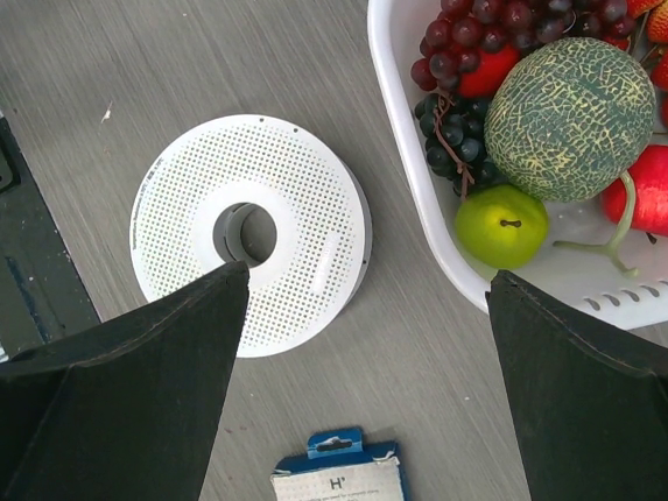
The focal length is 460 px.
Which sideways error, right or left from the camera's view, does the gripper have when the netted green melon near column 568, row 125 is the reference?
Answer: Left.
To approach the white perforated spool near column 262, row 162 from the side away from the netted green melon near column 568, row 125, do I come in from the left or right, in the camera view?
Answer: Left.
